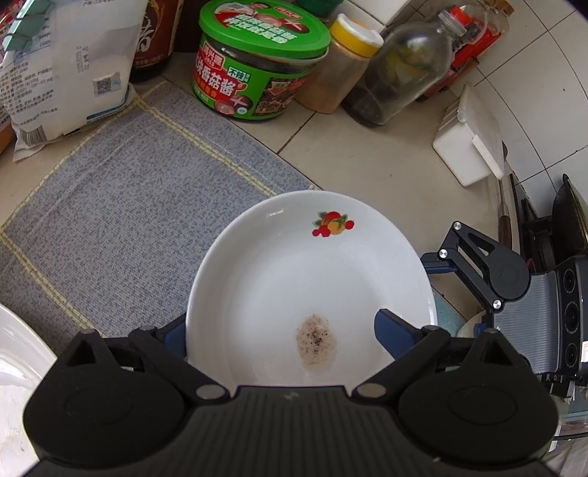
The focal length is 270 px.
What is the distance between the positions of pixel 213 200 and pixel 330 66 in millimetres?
158

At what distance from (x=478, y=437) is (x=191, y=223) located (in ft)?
0.574

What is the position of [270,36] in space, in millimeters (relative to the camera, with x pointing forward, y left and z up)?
(144, 14, 141)

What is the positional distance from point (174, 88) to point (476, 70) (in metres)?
0.669

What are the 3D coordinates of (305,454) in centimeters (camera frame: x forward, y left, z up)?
(4.1, -0.3, -3.9)

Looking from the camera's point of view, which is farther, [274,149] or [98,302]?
[274,149]

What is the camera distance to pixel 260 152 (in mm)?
205

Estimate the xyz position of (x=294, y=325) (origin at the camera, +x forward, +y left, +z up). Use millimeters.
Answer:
(168, -2, -49)

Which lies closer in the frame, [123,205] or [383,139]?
[123,205]

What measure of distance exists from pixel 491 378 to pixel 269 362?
12.2cm

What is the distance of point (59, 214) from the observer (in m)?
0.128

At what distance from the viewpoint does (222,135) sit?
7.70 inches

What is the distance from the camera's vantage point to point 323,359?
0.170 metres

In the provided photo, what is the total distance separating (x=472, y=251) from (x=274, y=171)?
17.2 cm

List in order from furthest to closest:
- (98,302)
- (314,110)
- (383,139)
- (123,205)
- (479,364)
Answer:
1. (383,139)
2. (314,110)
3. (123,205)
4. (98,302)
5. (479,364)

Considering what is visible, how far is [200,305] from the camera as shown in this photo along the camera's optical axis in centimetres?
12.4

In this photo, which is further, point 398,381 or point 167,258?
point 167,258

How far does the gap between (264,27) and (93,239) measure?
0.180 metres

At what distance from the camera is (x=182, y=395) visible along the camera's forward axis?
0.060m

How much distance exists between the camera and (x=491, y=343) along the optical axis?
7.7cm

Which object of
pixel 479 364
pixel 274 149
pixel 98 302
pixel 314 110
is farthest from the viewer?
pixel 314 110

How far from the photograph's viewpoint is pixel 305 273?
0.178m

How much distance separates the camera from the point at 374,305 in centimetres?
19.4
